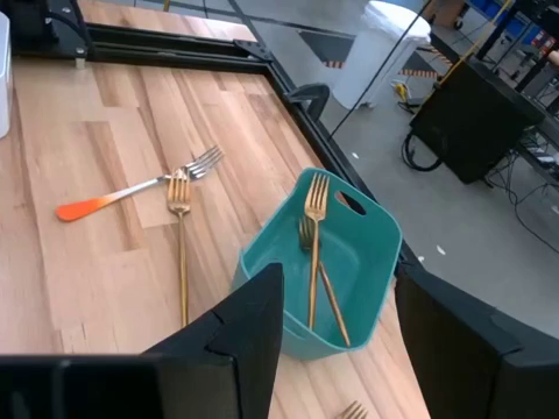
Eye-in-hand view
To push the gold fork located at (x=177, y=196) away from the utensil located at (x=71, y=211), which side of the gold fork located at (x=177, y=196) does my hand go on, right or left, from the camera's view?
Answer:
left
If I put my fingers on the right side of the gold fork located at (x=177, y=196), from the camera's view, are they between the gold fork located at (x=177, y=196) and the utensil located at (x=71, y=211)?
Answer:
no
